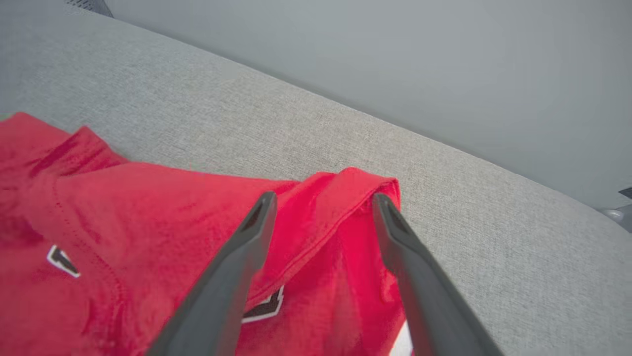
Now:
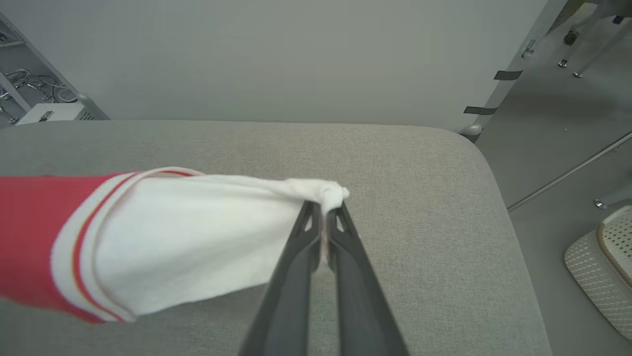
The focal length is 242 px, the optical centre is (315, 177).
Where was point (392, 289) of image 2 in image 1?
out of view
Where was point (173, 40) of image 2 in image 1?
out of view
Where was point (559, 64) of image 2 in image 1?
out of view
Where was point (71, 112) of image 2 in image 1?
out of view
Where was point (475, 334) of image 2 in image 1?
out of view
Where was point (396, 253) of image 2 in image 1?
out of view
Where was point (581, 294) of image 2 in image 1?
out of view
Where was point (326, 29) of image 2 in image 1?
out of view
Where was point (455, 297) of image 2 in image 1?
out of view
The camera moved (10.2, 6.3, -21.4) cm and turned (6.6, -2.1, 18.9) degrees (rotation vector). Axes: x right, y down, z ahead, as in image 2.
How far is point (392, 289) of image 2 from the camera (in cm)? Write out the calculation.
In image 1: out of view, so can't triangulate
Depth by eye ≈ 28.3 cm
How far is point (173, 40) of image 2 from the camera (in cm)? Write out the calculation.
In image 1: out of view, so can't triangulate
Depth by eye ≈ 53.2 cm
